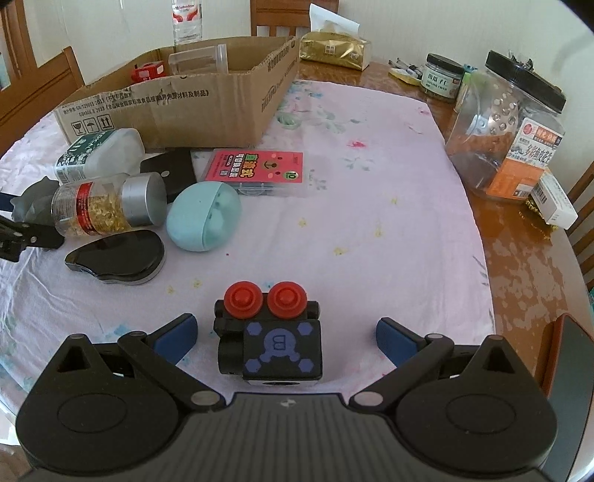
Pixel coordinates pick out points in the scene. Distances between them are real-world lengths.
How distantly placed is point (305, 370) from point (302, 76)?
0.446 m

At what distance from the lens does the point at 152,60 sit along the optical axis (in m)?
0.343

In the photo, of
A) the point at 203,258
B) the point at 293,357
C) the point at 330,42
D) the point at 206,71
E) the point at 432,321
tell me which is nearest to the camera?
the point at 293,357

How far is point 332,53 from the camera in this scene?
423mm

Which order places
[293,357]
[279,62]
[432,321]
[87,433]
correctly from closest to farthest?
[87,433] → [293,357] → [432,321] → [279,62]

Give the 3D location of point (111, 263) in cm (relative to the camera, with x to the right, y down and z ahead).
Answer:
(-11.7, 0.6, 15.8)

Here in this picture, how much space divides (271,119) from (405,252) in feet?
0.622

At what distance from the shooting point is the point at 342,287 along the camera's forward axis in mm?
165

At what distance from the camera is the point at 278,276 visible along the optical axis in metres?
0.168

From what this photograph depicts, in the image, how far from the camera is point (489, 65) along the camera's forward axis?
15.7cm

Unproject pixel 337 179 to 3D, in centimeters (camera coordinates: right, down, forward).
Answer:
(4.2, -6.3, 22.4)

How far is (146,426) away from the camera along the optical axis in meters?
0.042

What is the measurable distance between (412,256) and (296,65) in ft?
1.108

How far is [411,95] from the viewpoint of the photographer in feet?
1.238

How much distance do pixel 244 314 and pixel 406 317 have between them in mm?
98

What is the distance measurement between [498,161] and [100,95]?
1.266ft

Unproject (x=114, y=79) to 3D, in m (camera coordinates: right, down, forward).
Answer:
(-0.247, -0.251, 0.279)

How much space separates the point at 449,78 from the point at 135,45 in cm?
154.3

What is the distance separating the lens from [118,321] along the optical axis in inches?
5.73

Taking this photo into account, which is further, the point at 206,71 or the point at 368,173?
the point at 206,71

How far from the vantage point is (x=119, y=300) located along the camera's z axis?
0.154m

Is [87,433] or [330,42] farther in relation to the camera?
[330,42]

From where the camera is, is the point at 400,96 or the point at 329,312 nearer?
the point at 329,312
